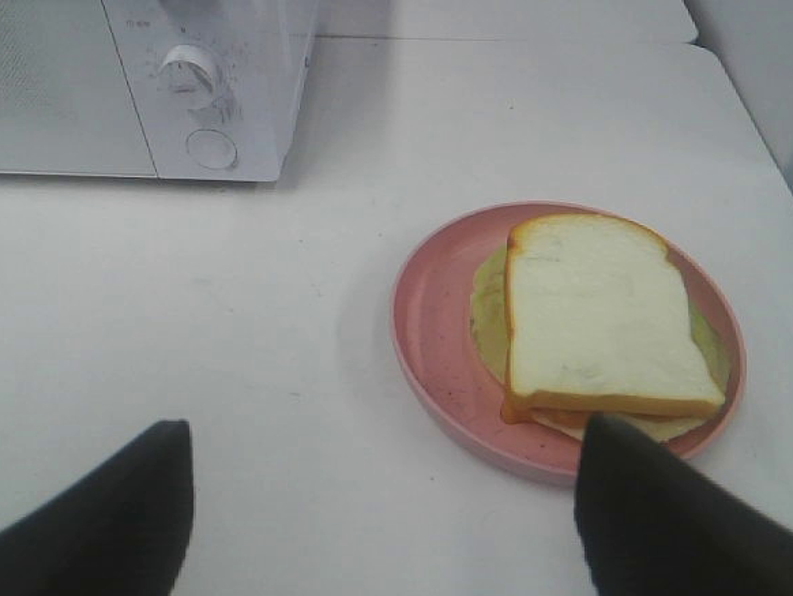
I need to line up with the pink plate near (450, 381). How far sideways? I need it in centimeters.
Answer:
right: 4.5
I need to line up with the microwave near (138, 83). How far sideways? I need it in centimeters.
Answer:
left: 15.7
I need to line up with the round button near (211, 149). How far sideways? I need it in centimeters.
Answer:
left: 11.8
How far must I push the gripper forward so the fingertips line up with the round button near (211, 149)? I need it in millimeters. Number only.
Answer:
401
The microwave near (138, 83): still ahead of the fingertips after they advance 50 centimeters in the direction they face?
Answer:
no
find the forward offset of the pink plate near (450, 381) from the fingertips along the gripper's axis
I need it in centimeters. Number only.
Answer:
26.6
